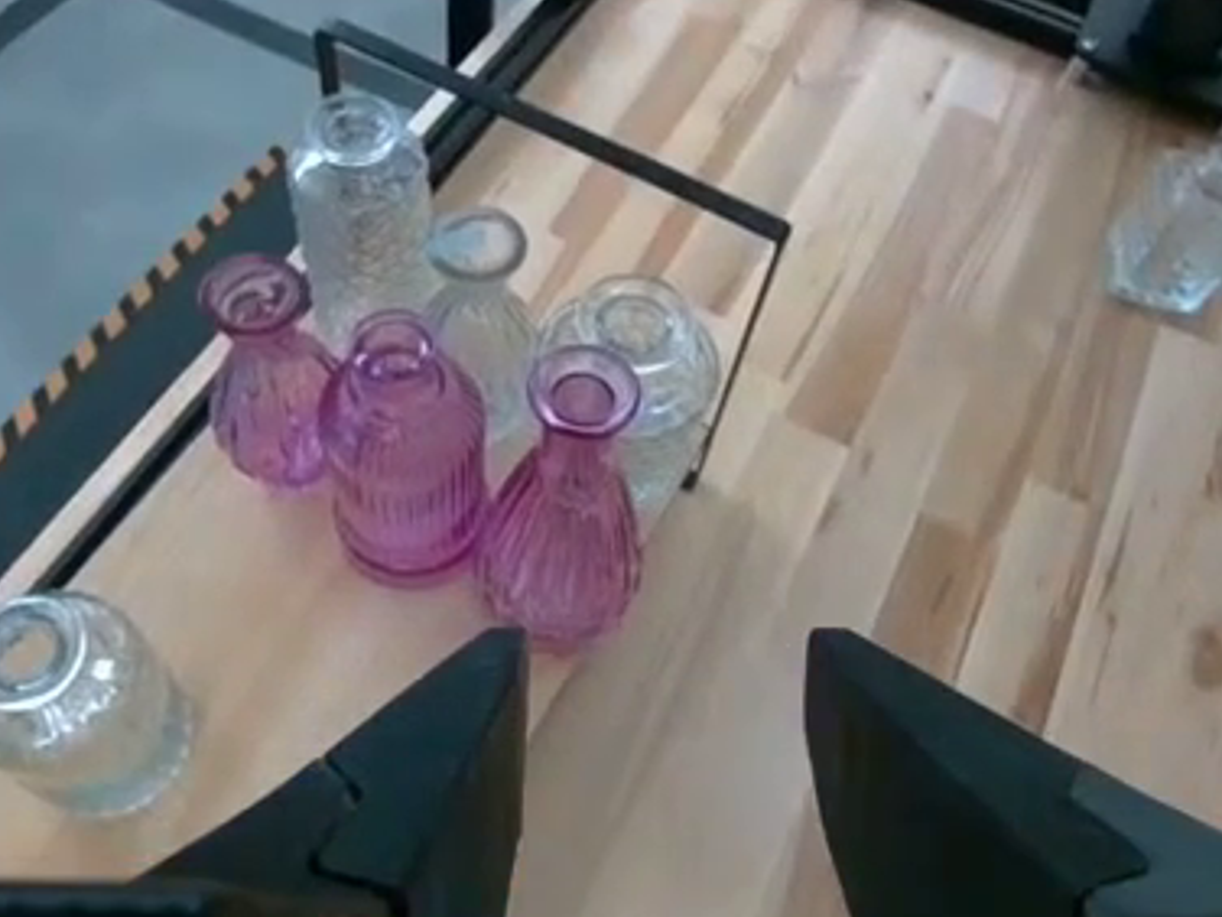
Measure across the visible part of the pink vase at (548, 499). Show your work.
Real size ≈ 5.0 cm
Opposite edges: (498, 499), (628, 499)
Apparent size = 628 − 498 = 130 px
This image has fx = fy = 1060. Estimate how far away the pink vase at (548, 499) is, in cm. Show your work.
Distance = focal length × real size ÷ apparent size = 1060 × 5.0 ÷ 130 = 40.8 cm
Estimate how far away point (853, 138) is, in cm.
66.5
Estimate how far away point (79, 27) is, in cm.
190.0
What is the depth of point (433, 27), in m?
1.984
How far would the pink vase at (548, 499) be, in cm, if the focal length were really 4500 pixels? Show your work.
Distance = focal length × real size ÷ apparent size = 4500 × 5.0 ÷ 130 = 173.1 cm
